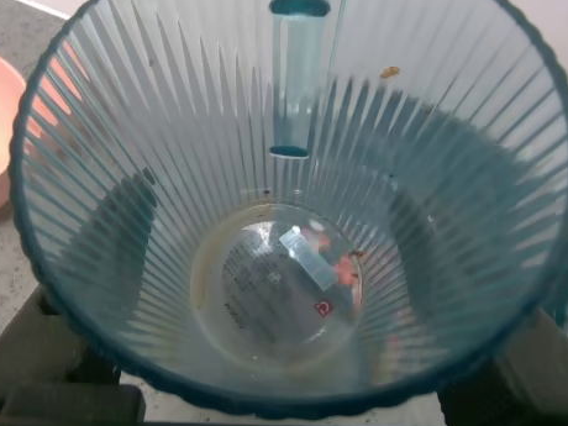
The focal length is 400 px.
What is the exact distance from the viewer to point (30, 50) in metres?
0.362

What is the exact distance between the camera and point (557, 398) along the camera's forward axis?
71 mm

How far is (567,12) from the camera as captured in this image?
1.064 ft

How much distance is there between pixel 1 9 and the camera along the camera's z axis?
378 mm

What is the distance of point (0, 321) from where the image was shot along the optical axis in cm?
24.1

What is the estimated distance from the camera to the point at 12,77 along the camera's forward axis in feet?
0.831
